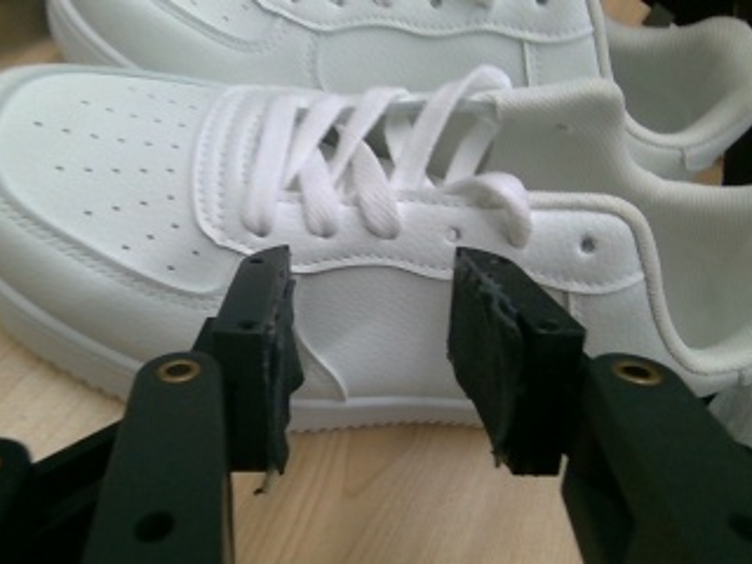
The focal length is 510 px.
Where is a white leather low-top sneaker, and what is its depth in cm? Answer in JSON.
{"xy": [130, 177], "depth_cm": 13.4}
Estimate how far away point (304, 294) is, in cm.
13.0
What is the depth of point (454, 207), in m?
0.128
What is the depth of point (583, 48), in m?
0.163
